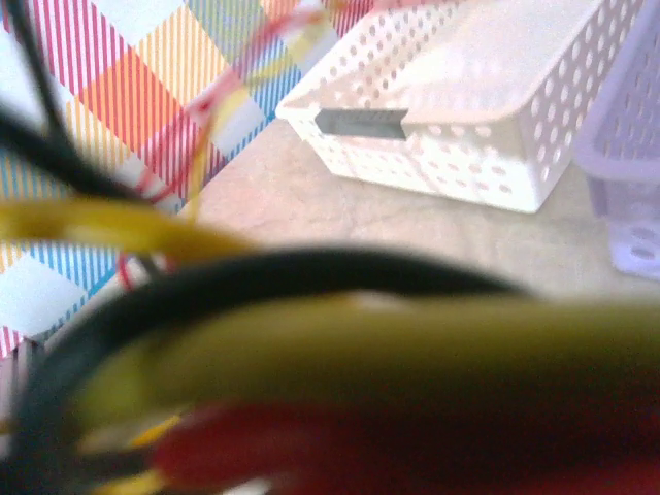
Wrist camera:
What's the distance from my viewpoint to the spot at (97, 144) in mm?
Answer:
487mm.
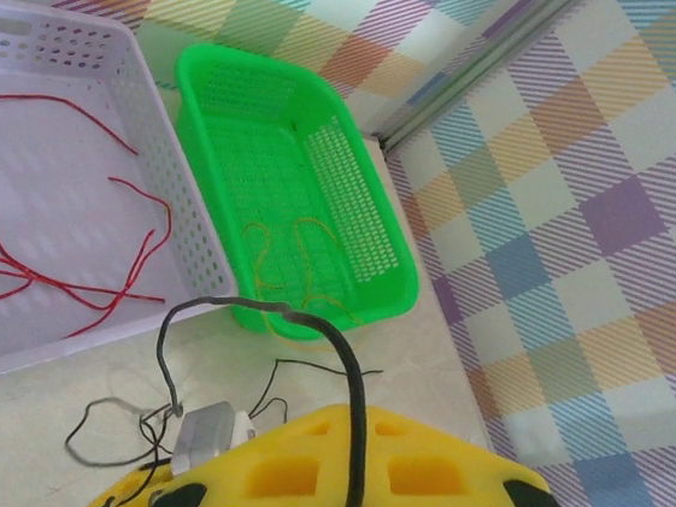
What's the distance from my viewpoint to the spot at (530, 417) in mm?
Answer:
756mm.
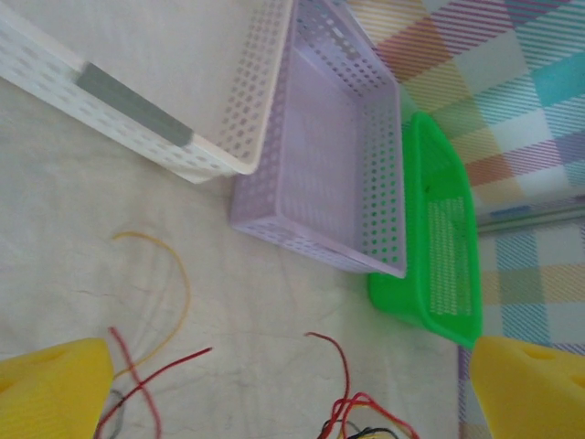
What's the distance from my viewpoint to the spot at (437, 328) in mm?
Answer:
488mm.
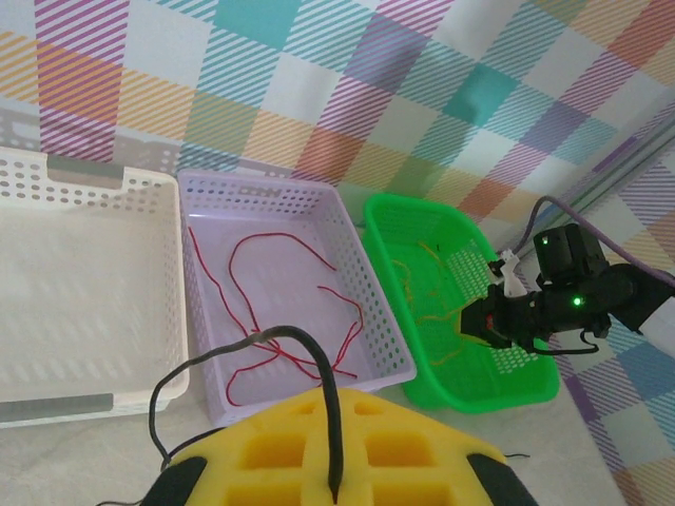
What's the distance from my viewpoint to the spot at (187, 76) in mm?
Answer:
525mm.
